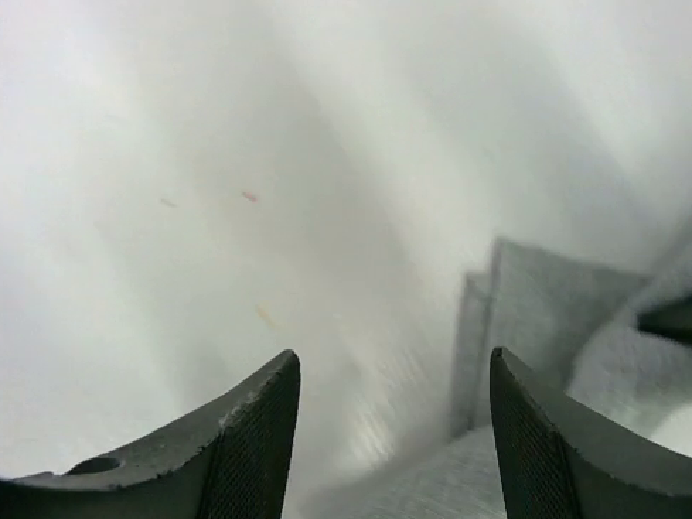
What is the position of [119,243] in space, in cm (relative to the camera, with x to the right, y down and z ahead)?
(-8.0, -0.5, 20.5)

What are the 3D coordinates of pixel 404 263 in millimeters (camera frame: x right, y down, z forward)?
(24, 2, 227)

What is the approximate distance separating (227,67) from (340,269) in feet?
0.30

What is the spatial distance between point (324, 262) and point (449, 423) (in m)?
0.08

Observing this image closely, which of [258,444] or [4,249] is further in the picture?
[4,249]

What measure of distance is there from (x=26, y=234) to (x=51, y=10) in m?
0.09

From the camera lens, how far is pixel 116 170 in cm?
21.0

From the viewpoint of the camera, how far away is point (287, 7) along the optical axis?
239 millimetres

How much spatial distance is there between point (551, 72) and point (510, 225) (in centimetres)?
8.3

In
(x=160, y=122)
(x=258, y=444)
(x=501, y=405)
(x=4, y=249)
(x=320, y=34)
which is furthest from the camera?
(x=320, y=34)

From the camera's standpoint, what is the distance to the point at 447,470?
0.668ft

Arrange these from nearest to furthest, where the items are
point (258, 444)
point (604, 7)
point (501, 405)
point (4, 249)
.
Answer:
point (258, 444), point (501, 405), point (4, 249), point (604, 7)

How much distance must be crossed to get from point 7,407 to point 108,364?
1.26 inches

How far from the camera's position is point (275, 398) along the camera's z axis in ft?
0.40

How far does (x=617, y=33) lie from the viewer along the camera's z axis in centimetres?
27.8

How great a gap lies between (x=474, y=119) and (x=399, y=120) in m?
0.04

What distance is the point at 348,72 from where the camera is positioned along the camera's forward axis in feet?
0.79

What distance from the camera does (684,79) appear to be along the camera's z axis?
0.28 m

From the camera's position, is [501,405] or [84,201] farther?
[84,201]

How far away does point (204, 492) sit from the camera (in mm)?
78

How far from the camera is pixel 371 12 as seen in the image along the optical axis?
0.25 m

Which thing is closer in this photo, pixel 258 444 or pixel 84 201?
pixel 258 444

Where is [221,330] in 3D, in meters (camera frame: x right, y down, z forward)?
(-0.045, 0.026, 0.206)
